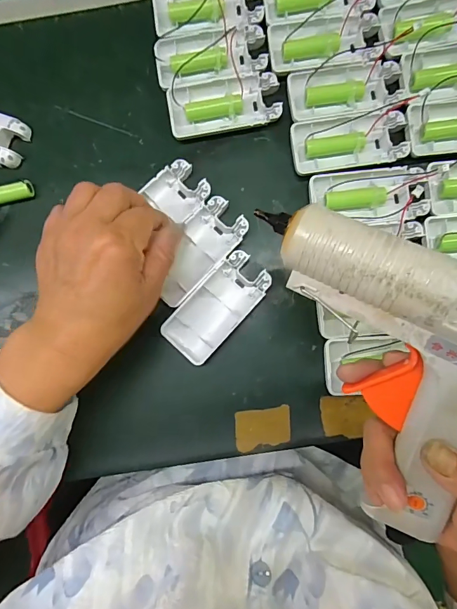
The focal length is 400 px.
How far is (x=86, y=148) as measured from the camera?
0.351m

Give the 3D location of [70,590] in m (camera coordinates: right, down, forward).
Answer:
(-0.082, 0.149, 0.205)

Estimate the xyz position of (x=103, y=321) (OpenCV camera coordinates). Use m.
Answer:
(-0.081, 0.011, 0.257)

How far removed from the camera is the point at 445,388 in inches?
8.24

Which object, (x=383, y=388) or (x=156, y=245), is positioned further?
(x=156, y=245)

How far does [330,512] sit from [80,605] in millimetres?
155

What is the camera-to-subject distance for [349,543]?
25.6 cm

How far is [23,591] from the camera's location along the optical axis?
20.0 cm

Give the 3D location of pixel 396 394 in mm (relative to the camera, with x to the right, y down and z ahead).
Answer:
(100, 53, 234)

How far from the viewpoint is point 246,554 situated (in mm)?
250

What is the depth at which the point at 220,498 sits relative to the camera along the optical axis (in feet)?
0.826

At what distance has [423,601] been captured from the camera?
0.770 feet

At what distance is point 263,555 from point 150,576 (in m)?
0.076

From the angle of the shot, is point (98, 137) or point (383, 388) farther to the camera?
point (98, 137)

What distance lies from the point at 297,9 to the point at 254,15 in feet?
0.126

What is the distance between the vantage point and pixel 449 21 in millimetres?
330

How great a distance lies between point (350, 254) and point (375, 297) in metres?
0.027

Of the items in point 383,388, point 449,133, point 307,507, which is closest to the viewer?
point 383,388

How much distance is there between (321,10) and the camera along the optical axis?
13.21 inches

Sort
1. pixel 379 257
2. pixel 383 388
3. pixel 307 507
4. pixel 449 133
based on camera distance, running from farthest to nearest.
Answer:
1. pixel 449 133
2. pixel 307 507
3. pixel 383 388
4. pixel 379 257

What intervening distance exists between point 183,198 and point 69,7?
0.691 feet

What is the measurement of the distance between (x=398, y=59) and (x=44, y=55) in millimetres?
314

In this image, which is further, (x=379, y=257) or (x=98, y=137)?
(x=98, y=137)
